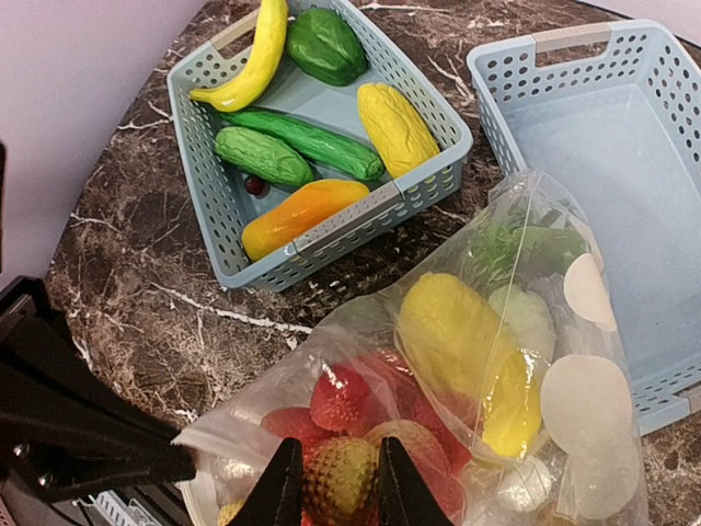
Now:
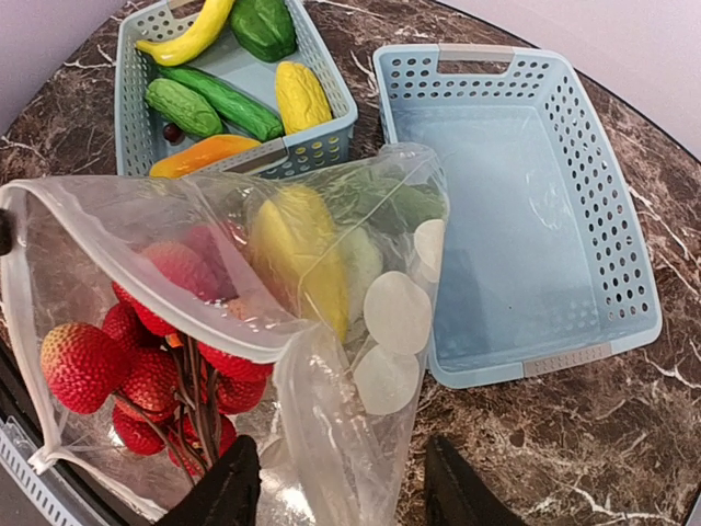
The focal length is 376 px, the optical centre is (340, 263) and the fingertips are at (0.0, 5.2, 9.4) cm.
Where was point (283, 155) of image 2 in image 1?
[397, 200]
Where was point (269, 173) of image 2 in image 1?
[381, 218]
